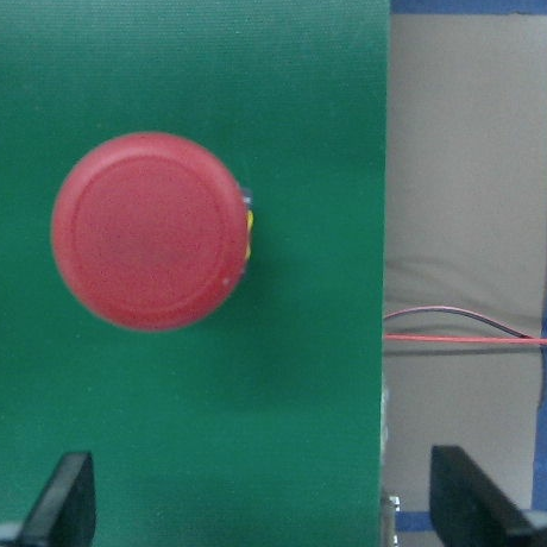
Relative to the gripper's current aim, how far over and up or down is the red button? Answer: 2.8 centimeters left and 6.6 centimeters up in the gripper's own frame.
